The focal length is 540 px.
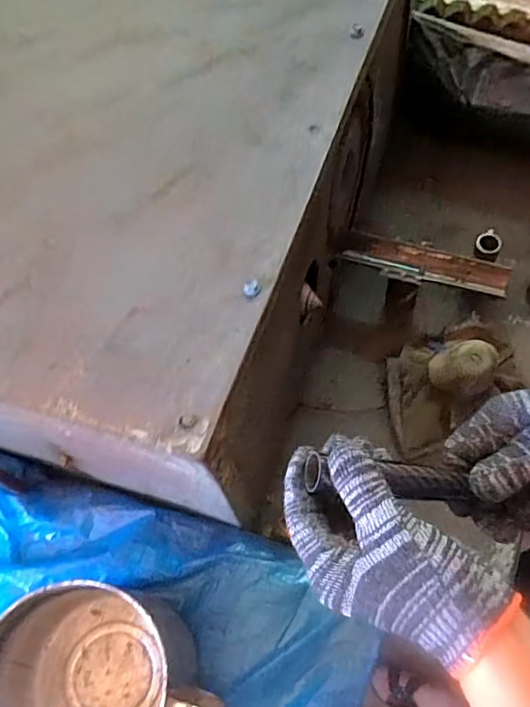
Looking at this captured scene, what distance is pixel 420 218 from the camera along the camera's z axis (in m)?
0.677

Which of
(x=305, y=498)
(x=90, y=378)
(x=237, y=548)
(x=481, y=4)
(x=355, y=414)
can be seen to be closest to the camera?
(x=305, y=498)

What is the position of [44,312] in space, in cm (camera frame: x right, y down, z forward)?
(-14.9, -2.1, 40.1)

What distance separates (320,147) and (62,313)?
0.236m

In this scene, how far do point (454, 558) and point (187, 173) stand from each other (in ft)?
1.119

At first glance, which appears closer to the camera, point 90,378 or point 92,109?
point 90,378

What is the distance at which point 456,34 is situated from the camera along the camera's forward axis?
658 mm

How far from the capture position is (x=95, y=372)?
0.375 meters

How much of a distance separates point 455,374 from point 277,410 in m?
0.187

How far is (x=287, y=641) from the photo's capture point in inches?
15.92

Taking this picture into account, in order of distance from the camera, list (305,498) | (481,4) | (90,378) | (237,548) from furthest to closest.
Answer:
(481,4), (237,548), (90,378), (305,498)

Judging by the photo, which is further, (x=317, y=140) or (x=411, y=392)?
(x=411, y=392)

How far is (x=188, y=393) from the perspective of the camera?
0.359m

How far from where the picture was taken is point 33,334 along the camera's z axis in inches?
15.58

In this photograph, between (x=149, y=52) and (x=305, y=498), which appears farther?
(x=149, y=52)

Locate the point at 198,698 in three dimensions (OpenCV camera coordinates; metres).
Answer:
(-0.052, 0.267, 0.374)

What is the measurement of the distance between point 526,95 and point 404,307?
0.261m

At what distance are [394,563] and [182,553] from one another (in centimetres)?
25.3

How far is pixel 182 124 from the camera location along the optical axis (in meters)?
0.471

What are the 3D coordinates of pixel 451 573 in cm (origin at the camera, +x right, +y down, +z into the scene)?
(9.1, 10.8, 23.8)

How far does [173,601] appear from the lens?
1.420 ft

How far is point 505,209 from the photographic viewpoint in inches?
28.27

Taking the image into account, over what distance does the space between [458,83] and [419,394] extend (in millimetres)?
363
